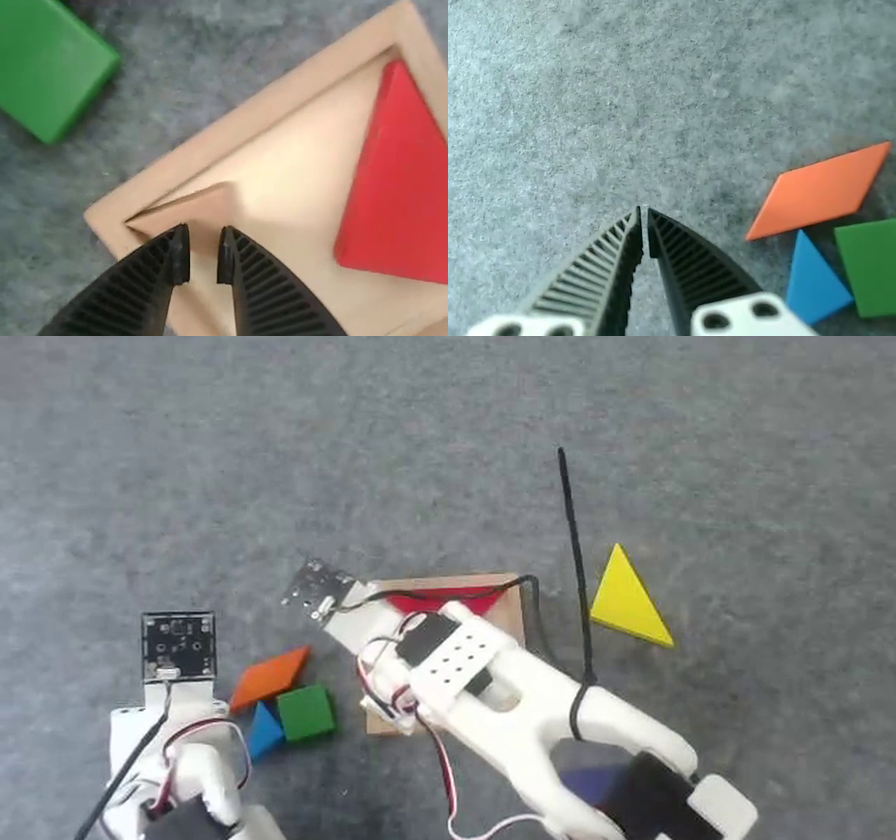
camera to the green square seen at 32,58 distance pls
In this image, the depth of the green square seen at 32,58 is roughly 4.5 in.

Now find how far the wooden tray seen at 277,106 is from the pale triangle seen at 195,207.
The estimated distance from the wooden tray seen at 277,106 to the pale triangle seen at 195,207 is 1.8 in.

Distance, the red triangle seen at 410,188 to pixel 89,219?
The 3D distance between the red triangle seen at 410,188 and pixel 89,219 comes to 4.3 in.

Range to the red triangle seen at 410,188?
The picture puts the red triangle seen at 410,188 at a depth of 5.1 in.

